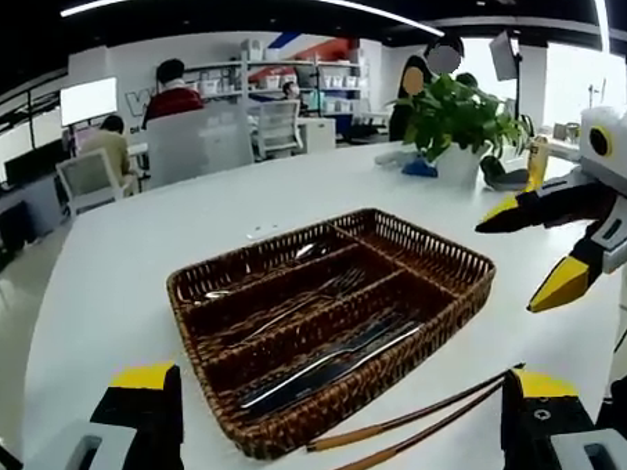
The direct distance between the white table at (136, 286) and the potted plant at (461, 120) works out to 82.0 cm.
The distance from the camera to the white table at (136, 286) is 41.2 cm.
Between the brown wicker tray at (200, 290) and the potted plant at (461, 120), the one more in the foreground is the brown wicker tray.
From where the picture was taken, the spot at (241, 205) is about 70.4 cm away.
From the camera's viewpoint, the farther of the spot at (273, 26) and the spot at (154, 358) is the spot at (273, 26).
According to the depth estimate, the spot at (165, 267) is 46.6 cm from the camera.
